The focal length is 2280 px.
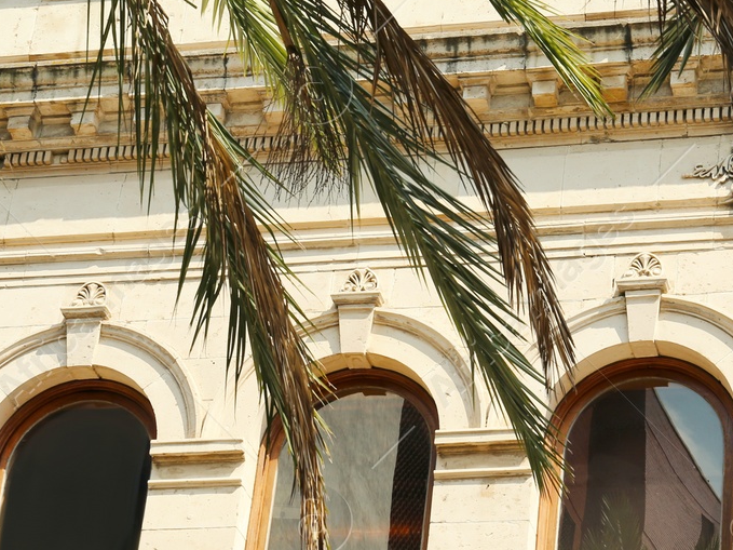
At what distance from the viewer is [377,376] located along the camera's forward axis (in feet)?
47.0

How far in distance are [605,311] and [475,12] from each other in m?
2.84

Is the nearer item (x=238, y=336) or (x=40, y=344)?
(x=238, y=336)

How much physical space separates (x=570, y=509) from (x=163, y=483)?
8.17 ft

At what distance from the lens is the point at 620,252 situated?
14028 mm

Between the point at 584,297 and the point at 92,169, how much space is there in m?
3.58

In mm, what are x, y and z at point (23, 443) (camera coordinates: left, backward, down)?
(2195, -14810, 1081)

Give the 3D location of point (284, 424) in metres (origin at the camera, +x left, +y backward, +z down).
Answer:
(0.37, -10.30, 0.67)

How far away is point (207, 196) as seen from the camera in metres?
10.1

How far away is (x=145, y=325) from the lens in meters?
14.7

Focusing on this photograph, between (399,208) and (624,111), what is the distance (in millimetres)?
4962

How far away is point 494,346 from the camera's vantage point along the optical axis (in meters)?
10.1

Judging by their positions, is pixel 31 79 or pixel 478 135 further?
pixel 31 79

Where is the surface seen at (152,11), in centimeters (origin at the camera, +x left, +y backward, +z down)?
(94, -1021, -116)

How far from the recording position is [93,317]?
581 inches

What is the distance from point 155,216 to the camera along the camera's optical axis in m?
15.1

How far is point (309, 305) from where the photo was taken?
47.3ft

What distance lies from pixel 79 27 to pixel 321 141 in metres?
6.61

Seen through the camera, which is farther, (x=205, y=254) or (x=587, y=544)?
(x=587, y=544)

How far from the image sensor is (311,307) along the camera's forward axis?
14.4 metres

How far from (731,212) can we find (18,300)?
4662 mm
